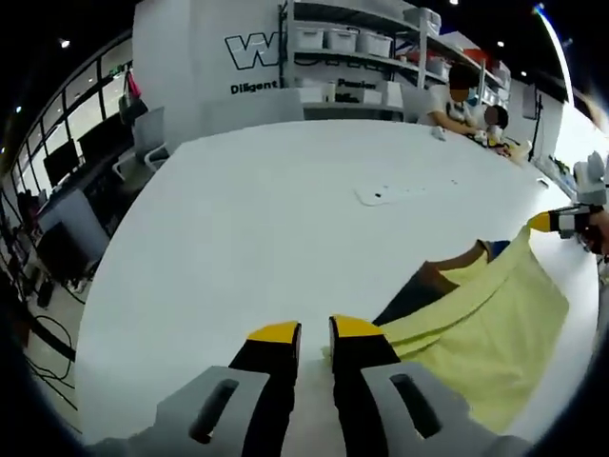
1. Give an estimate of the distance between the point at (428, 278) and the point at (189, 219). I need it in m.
0.329 metres.
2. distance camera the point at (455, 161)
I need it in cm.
46.6 centimetres.
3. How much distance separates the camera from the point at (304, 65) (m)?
1.800 metres.
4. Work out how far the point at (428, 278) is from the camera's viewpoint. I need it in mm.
178 millimetres.
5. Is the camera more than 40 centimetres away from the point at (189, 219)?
No.
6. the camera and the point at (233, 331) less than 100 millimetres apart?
No.
